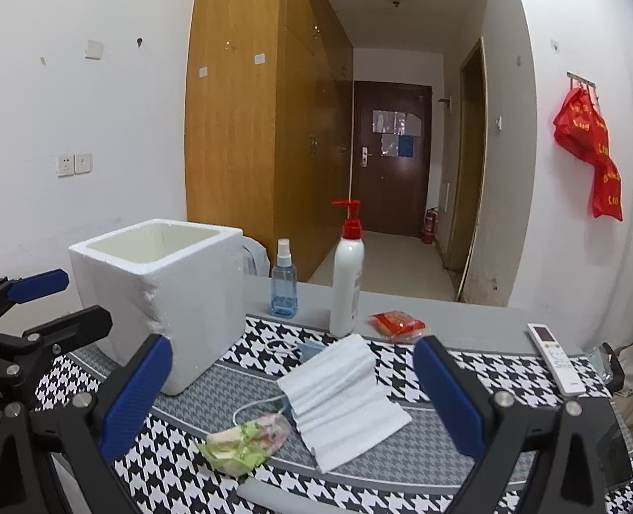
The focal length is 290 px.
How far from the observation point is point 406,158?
3515 millimetres

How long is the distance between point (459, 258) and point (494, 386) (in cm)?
261.9

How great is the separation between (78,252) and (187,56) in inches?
65.09

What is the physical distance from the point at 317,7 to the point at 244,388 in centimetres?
249.7

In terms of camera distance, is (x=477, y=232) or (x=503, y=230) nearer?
(x=503, y=230)

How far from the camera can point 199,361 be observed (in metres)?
0.318

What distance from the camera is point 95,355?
1.033 ft

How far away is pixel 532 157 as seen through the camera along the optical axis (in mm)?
1011

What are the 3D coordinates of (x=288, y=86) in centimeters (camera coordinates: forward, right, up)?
(141.6, -13.9, 94.2)

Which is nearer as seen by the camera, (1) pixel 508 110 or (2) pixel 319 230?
(1) pixel 508 110

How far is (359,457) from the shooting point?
0.760 feet

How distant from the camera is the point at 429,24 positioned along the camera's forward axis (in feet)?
7.008

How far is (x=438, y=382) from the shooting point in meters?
0.088

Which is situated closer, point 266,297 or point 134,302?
point 134,302

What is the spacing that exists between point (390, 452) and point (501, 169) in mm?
1716

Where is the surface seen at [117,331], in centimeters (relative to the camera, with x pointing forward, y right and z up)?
(27.4, -22.9, -8.9)

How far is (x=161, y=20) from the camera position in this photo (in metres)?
1.013

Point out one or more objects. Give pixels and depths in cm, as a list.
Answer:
- grey table (473, 320): 47.4 cm
